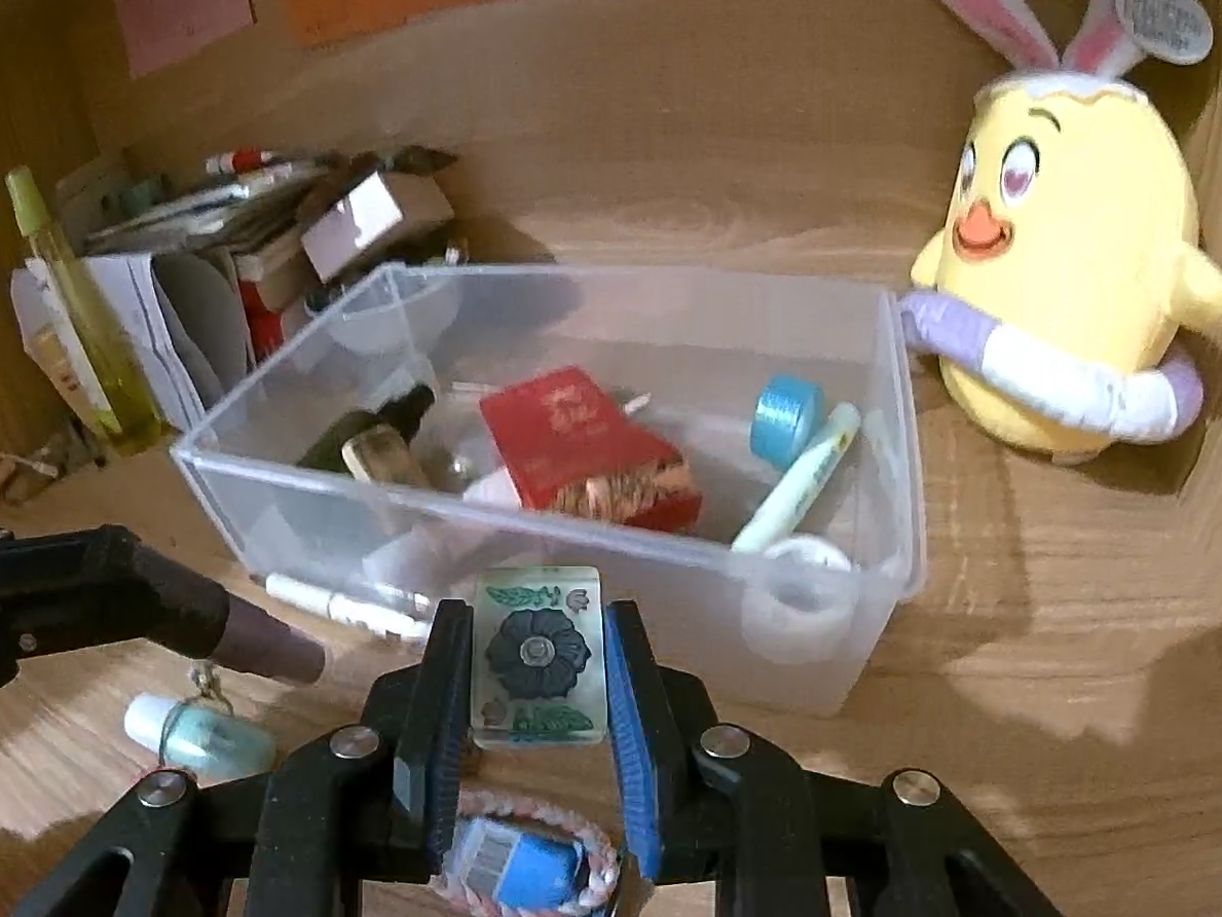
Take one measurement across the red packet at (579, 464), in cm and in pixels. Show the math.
Real size ≈ 5.8 cm
Edge pixels: (518, 492), (652, 433)
Size in the image = √((652 - 518)² + (492 - 433)²) = 146 px
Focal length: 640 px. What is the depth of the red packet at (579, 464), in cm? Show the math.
Depth = focal length · real size / size in the image = 640 · 5.8 / 146 = 25.4 cm
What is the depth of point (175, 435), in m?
0.400
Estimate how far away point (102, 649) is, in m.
0.253
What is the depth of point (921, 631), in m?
0.191
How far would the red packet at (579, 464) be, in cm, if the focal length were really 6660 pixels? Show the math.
Depth = focal length · real size / size in the image = 6660 · 5.8 / 146 = 264.6 cm
